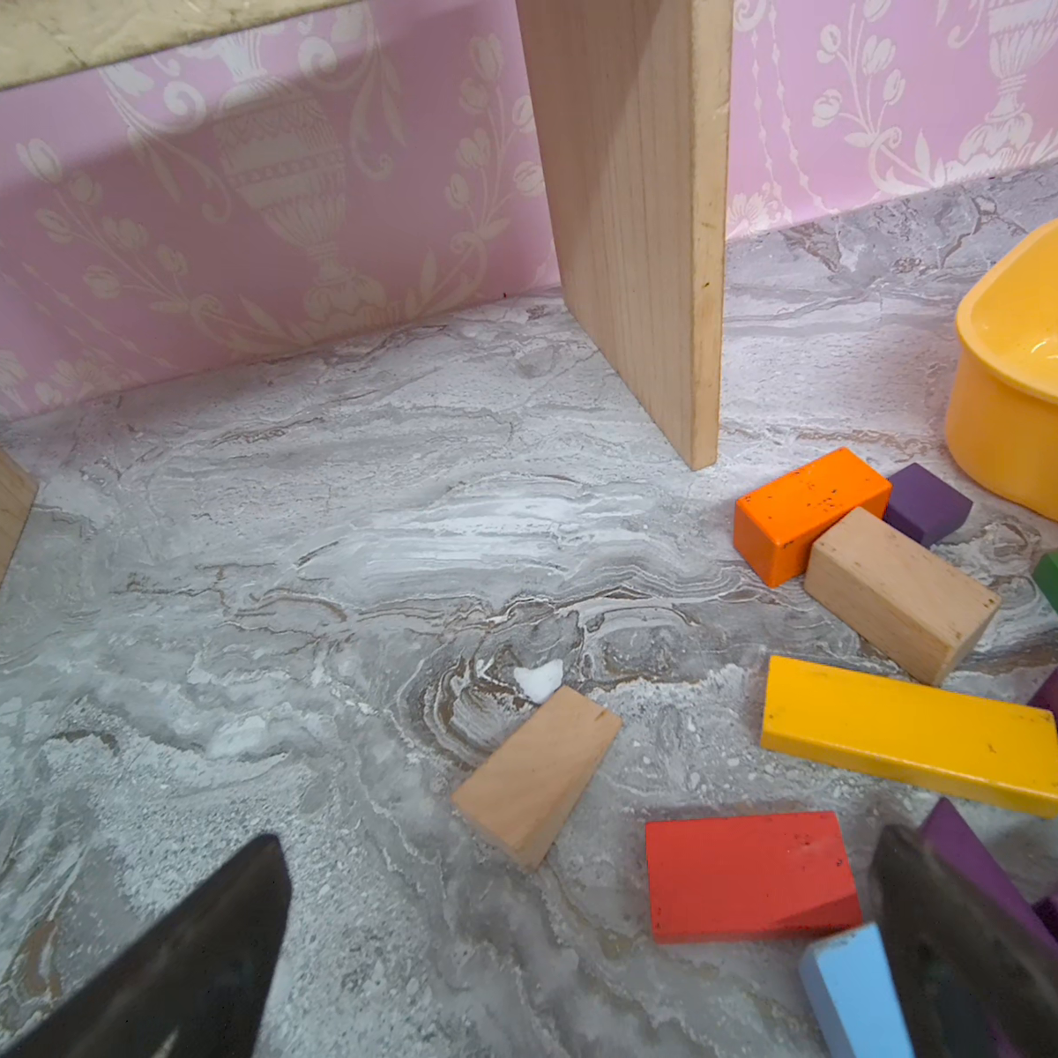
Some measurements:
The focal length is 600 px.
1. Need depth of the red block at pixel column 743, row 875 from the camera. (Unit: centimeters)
17.8 cm.
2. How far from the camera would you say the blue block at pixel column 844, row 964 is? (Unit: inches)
5.9 in.
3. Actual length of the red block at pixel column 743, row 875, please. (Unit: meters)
0.060 m.
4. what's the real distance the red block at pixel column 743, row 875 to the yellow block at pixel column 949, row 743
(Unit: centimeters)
8.0 cm.
